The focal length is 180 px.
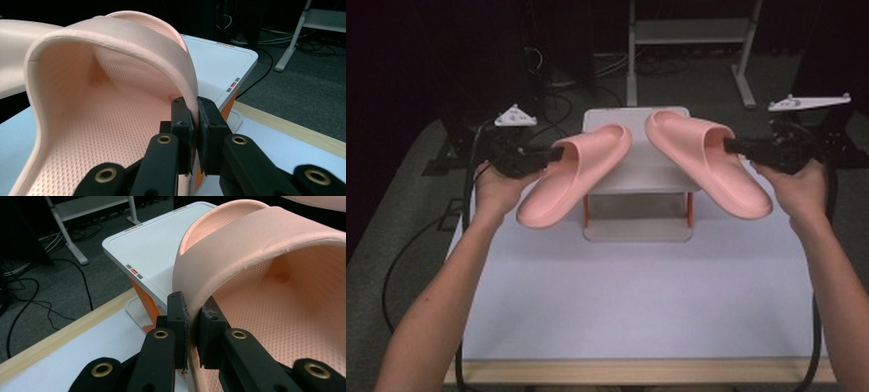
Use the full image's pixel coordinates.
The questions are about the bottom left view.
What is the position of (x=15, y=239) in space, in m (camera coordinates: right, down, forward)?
(-1.117, -0.386, 1.244)

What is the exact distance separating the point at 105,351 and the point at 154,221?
0.858 ft

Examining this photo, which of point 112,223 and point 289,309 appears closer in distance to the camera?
point 289,309

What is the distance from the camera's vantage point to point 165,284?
0.703 ft

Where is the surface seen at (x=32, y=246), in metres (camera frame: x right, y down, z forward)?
(-1.002, -0.344, 1.258)

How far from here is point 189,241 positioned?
16.1cm

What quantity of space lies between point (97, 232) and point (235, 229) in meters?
2.103

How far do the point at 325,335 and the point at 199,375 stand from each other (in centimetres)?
12.5

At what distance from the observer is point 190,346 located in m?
0.091

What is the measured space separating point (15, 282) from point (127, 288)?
0.931 meters

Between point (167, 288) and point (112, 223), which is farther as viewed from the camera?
point (112, 223)

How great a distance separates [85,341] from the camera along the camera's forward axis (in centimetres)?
35.5

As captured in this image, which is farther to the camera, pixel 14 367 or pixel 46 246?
pixel 46 246

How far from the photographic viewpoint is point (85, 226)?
6.589ft

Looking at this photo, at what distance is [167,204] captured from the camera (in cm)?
238.4

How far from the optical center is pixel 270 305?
179mm

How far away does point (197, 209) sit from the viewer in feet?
1.159
